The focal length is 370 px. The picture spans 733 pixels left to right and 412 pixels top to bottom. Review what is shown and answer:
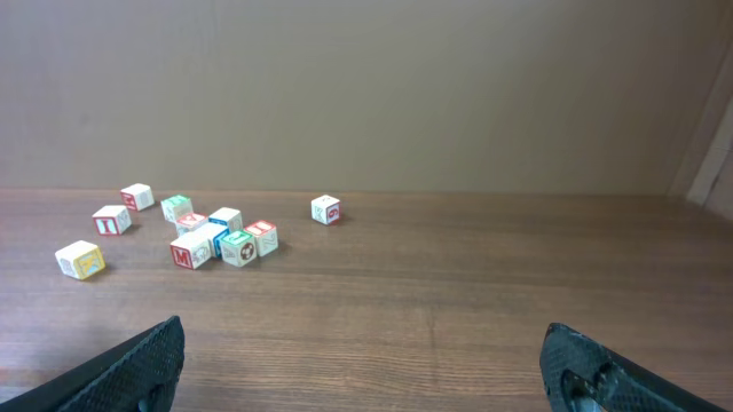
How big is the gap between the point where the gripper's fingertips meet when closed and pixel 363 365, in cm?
23.8

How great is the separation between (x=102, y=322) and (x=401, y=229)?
13.95 inches

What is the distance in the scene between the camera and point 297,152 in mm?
617

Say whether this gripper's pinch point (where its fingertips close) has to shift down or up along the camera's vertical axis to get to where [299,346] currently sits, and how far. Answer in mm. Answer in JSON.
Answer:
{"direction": "down", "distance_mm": 91}

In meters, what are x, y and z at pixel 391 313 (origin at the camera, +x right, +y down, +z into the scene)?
(0.028, 0.107, 0.368)

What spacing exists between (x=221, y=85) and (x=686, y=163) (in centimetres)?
76.8

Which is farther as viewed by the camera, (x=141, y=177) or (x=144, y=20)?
(x=141, y=177)

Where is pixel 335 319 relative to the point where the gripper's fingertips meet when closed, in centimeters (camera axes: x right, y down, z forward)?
(-2.7, 7.7, 26.4)

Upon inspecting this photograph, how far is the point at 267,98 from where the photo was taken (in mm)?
579

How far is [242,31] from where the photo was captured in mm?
537

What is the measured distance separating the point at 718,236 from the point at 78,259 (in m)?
0.808

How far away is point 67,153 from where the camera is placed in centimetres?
62.0

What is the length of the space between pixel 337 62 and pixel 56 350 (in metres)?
0.472

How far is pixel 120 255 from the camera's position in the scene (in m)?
0.455

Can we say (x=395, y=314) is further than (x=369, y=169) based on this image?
No

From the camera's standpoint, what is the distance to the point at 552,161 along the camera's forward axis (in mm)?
617

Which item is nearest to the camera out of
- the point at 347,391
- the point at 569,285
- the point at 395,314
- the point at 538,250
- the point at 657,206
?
the point at 347,391

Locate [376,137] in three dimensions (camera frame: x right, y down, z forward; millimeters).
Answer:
(21, -108, 604)

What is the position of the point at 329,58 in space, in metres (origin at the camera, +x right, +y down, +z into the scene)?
(-0.050, -0.218, 0.553)

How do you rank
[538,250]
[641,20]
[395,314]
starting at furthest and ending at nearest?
1. [641,20]
2. [538,250]
3. [395,314]

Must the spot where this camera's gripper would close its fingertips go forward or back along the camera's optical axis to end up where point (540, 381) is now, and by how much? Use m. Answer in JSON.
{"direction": "forward", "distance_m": 0.202}

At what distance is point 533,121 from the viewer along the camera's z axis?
59.0 cm

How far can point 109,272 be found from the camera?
1.388ft

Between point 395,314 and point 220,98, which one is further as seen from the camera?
point 220,98

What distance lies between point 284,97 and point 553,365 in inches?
21.90

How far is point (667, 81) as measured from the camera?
1.838 feet

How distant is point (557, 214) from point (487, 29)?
0.965 ft
